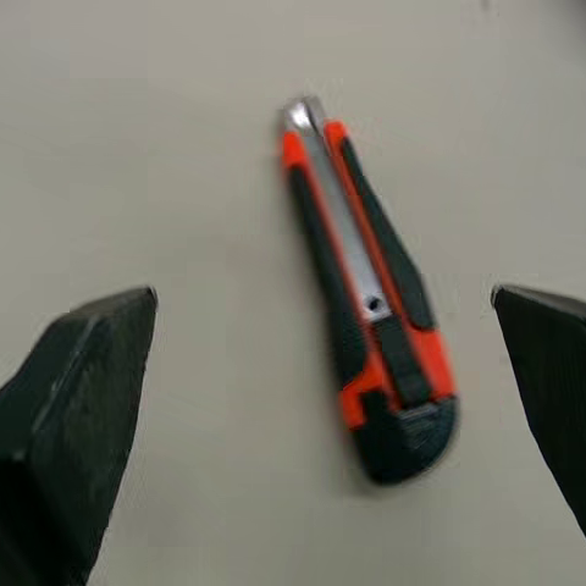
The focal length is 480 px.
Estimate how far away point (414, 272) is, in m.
0.17
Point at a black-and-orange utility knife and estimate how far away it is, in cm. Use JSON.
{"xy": [397, 396], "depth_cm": 15.4}
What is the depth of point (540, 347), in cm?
8.1
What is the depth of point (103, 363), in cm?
7.1
